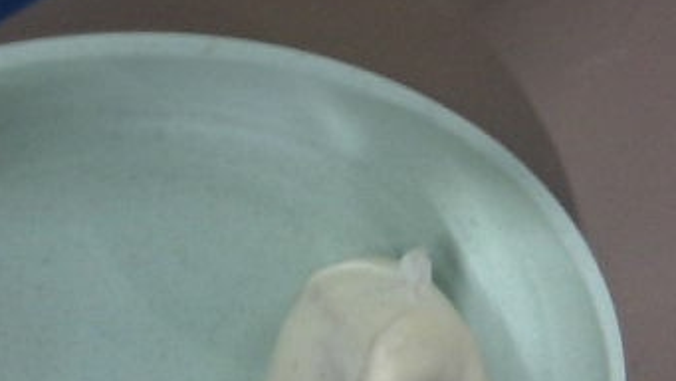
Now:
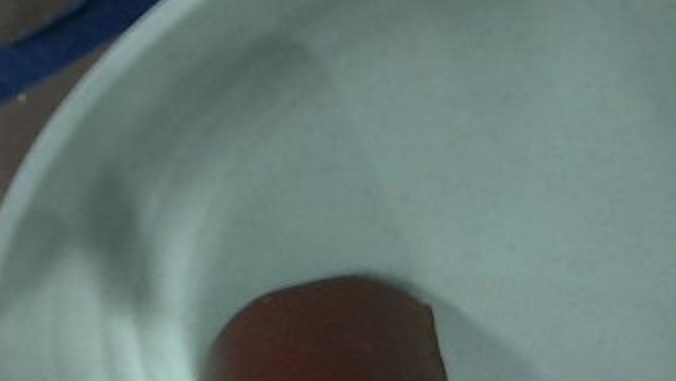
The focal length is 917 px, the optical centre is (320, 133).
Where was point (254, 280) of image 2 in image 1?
out of view
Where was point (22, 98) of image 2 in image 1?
out of view
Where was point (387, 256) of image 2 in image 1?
out of view
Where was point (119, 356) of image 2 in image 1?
out of view
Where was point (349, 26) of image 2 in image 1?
out of view
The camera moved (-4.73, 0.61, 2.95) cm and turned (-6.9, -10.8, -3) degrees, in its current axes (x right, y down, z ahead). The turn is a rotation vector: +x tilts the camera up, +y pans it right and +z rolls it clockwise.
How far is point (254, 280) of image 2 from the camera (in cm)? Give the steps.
In image 1: out of view, so can't triangulate
Depth by eye ≈ 16.1 cm
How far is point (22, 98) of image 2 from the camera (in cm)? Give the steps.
In image 1: out of view, so can't triangulate
Depth by eye ≈ 14.5 cm
